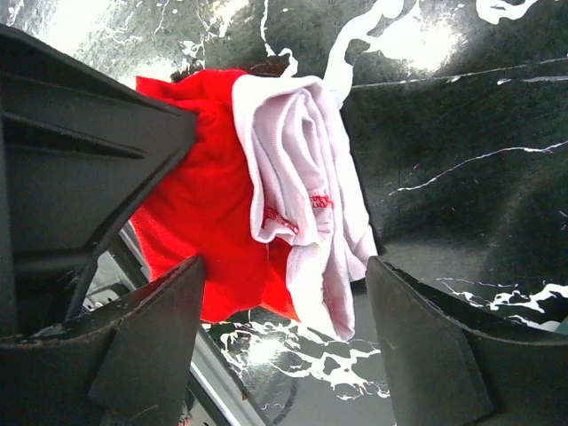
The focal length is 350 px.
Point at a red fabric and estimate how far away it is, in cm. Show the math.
Location: (196, 213)
Opposite edges: (194, 76), (220, 320)
Size in pixels = √((220 - 194)² + (320 - 76)²) = 245 px
Physical size ≈ 10.8 cm
Distance from the camera = focal length · physical size / size in pixels = 350 · 10.8 / 245 = 15.4 cm
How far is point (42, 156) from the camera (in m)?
0.098
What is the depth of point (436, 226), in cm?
14.3
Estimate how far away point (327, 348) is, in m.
0.208
